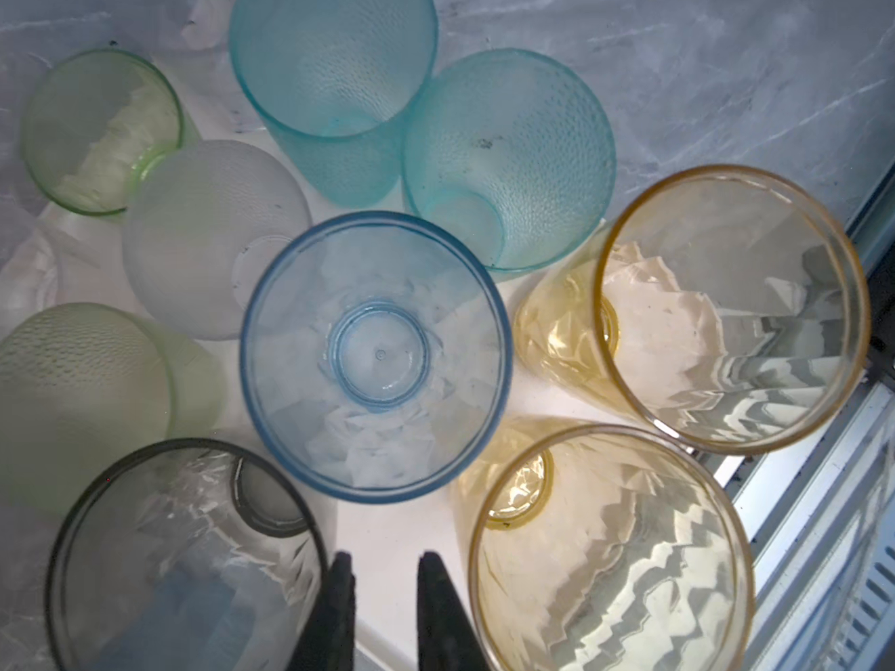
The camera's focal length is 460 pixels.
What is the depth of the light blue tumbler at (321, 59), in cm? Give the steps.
Physical span ~ 7.4 cm
Endpoints: (229, 31), (420, 90)
Apparent span = sqrt((420 - 229)**2 + (90 - 31)**2) = 200 px
Depth = focal length * physical span / apparent span = 460 * 7.4 / 200 = 17.0 cm
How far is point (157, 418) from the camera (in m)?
0.177
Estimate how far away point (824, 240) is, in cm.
14.1
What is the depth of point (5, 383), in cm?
17.8
